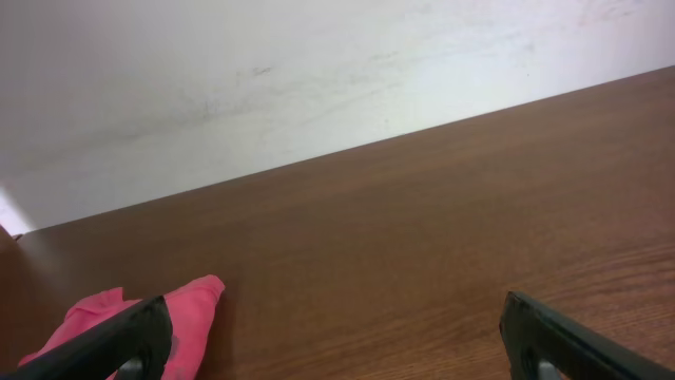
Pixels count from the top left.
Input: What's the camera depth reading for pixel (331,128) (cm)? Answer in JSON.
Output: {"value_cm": 60.9}
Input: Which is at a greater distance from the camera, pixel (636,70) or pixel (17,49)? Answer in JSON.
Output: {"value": "pixel (636,70)"}
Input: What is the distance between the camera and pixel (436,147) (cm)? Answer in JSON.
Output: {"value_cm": 55.7}
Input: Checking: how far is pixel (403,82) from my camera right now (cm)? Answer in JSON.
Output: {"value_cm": 58.6}
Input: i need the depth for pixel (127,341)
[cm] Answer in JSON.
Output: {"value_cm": 7.6}
